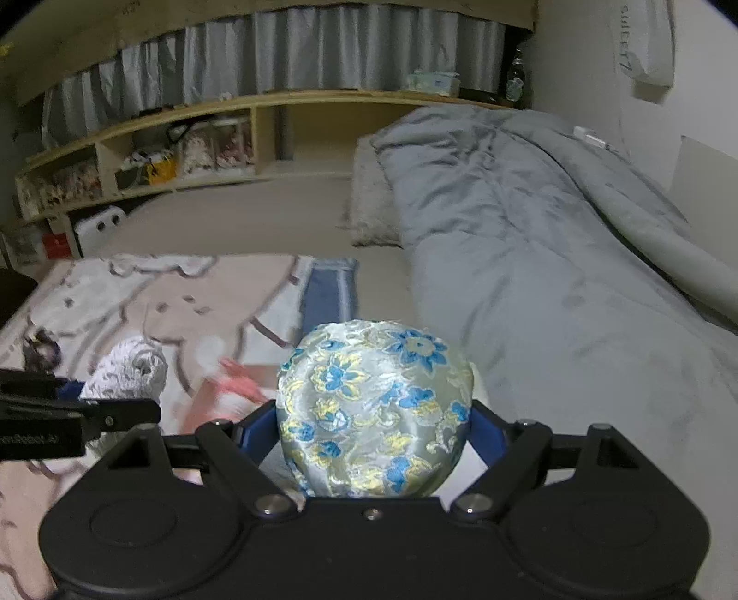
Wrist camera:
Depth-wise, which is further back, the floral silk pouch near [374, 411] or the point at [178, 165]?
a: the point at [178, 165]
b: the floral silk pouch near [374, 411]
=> a
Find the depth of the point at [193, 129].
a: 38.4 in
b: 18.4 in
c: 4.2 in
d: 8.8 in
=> a
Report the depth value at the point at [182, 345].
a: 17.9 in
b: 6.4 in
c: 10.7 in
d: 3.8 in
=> a
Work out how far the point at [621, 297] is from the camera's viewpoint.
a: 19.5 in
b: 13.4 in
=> b
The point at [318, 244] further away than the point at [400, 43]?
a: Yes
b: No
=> b
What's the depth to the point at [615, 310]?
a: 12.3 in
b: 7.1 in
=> a
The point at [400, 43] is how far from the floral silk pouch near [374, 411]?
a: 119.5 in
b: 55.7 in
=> b
